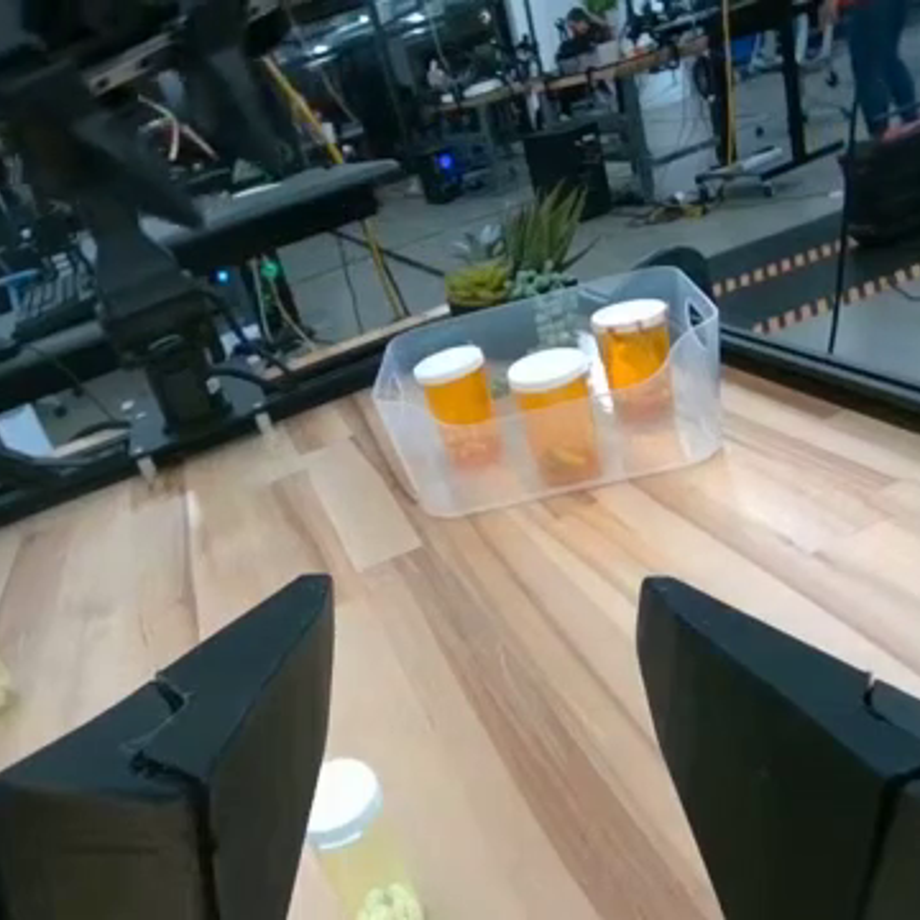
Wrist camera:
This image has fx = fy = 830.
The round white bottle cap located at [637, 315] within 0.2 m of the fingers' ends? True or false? False.
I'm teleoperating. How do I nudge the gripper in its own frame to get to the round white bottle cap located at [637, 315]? Right: 0.124 m; down: 0.038 m; forward: 0.413 m.
